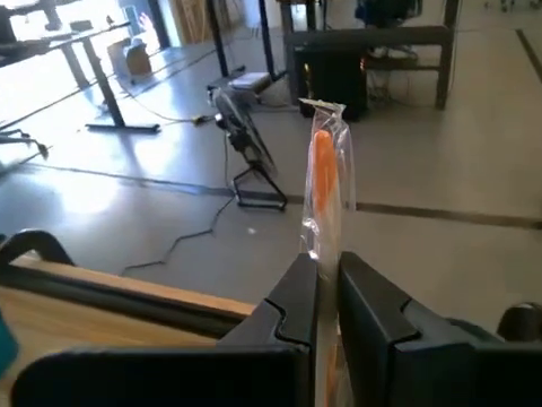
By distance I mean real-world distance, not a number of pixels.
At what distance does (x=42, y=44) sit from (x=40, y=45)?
0.055 ft

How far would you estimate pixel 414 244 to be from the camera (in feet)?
5.323

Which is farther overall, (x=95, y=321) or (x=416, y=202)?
(x=416, y=202)

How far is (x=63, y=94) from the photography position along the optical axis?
4.056m

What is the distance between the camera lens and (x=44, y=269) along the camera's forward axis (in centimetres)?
44.2

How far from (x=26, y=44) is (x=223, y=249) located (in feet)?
5.537

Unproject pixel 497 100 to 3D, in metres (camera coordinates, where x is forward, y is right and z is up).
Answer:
(2.761, 1.794, 0.819)

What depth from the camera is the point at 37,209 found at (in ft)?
7.609

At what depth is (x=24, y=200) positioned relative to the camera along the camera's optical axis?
7.989ft

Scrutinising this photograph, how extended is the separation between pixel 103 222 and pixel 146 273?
0.576 meters

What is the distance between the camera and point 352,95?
2737 millimetres

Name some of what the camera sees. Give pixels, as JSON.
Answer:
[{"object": "toothbrush", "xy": [323, 180]}]

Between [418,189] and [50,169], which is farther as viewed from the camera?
[50,169]

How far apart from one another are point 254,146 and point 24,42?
5.156ft

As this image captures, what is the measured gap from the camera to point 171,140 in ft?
9.444

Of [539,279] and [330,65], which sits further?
[330,65]

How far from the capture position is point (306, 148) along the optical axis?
2506 mm

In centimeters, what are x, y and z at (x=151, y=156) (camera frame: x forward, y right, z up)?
(270.2, -85.5, 33.9)
